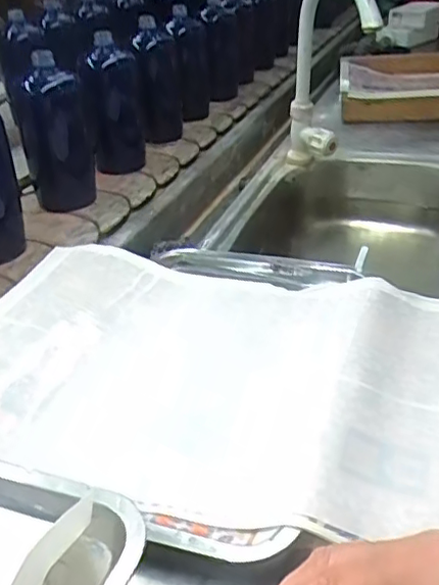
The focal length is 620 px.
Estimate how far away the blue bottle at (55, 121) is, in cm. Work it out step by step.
Endpoints: (37, 50), (67, 212)
Real span ≈ 21.4 cm
Span in the image = sqrt((67 - 37)^2 + (212 - 50)^2) = 165 px
Distance = focal length * real span / span in the image = 620 * 21.4 / 165 = 80.4 cm
